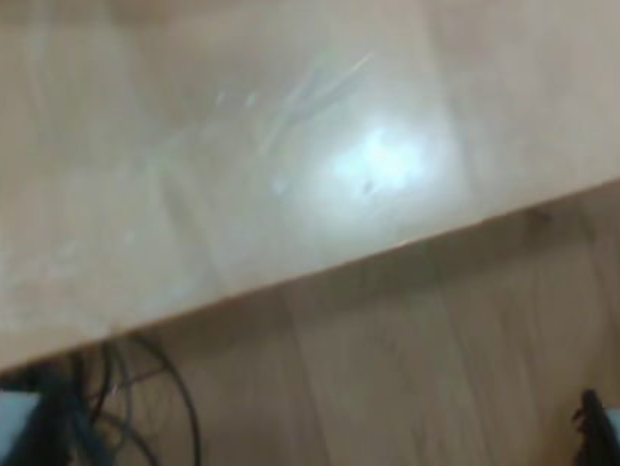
point (132, 382) or point (611, 129) in front	Point (611, 129).
3D distance between point (611, 129) and point (132, 382)	3 feet.
viewer distance to point (584, 231)	4 feet.
